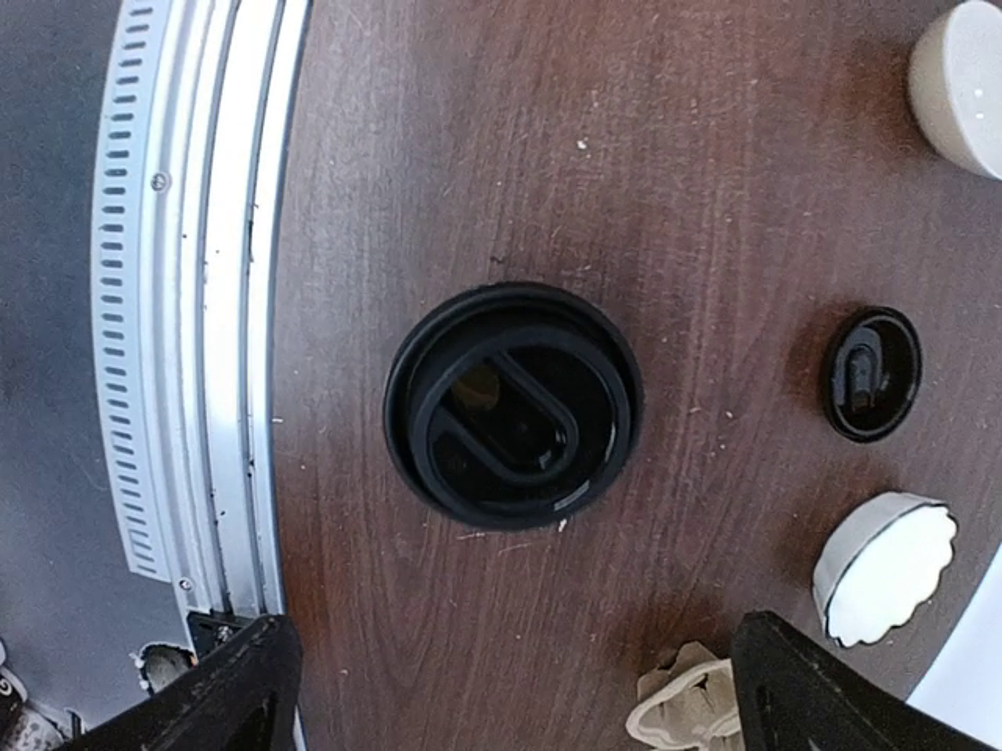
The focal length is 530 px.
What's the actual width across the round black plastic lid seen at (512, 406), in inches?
It's about 3.4in across.
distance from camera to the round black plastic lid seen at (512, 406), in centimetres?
It's roughly 16.6cm from the lens.
